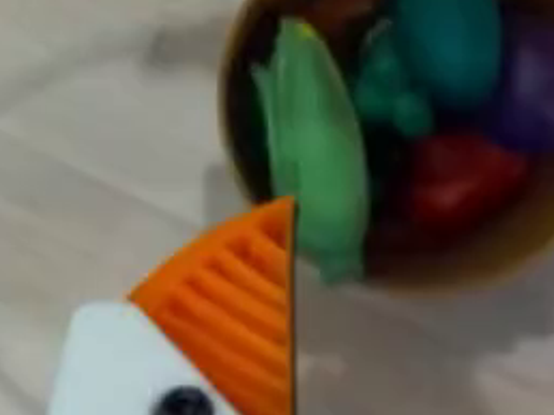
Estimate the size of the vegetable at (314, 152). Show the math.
Real size: about 10.4 cm
Opposite edges: (292, 17), (337, 282)
Size in the image = sqrt((337 - 292)^2 + (282 - 17)^2) = 269 px
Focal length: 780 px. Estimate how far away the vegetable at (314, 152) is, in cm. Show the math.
Distance from the camera = focal length * real size / size in the image = 780 * 10.4 / 269 = 30.2 cm
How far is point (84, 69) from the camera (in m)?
0.39
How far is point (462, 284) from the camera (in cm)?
29.9
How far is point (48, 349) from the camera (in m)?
0.39
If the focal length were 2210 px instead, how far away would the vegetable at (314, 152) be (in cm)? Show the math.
Distance from the camera = focal length * real size / size in the image = 2210 * 10.4 / 269 = 85.4 cm
